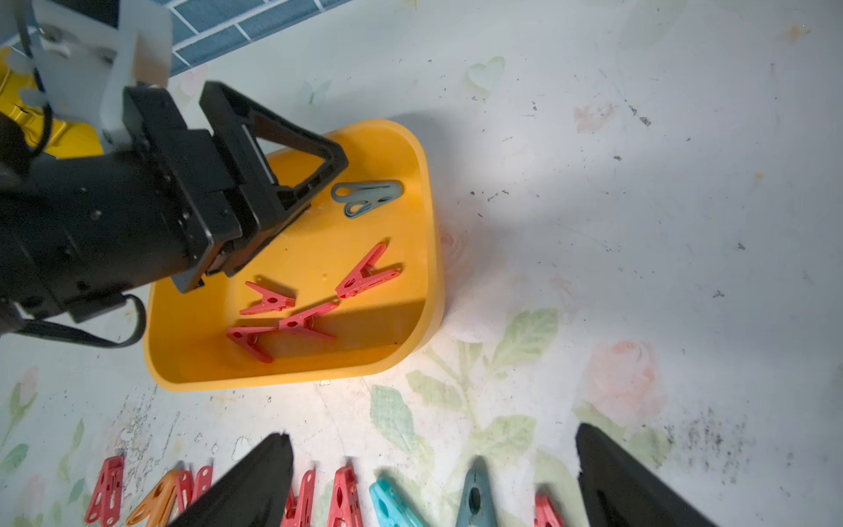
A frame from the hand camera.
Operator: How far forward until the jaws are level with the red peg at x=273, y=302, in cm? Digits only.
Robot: 17.6
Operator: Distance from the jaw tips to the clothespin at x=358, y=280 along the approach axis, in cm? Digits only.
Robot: 15.8
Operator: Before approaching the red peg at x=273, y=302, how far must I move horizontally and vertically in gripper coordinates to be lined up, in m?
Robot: left: 0.146, down: 0.061
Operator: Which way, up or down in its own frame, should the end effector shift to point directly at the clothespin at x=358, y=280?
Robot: down
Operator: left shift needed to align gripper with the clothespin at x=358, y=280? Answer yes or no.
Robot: Yes
